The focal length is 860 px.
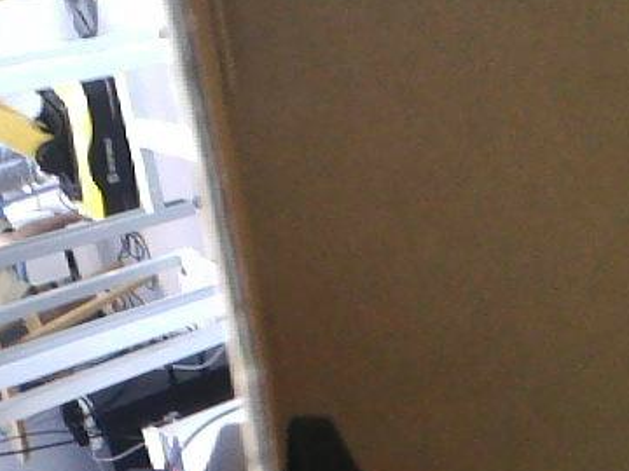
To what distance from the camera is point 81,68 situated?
1.78m

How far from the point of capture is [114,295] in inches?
105.91

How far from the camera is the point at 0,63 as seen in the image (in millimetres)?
1740

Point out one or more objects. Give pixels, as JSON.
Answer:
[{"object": "board", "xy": [507, 234]}]

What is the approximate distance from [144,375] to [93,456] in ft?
0.96

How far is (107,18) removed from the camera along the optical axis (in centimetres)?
326.1

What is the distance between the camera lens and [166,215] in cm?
281.0

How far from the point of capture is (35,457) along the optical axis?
240.2cm

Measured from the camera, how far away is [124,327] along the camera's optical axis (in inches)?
73.05

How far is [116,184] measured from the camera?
3568 millimetres

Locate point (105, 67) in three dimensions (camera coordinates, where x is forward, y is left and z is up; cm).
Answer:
(180.5, 43.8, 35.4)

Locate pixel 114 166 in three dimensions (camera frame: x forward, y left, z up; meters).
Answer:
(3.543, 0.827, 0.286)

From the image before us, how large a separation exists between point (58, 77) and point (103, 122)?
5.859ft
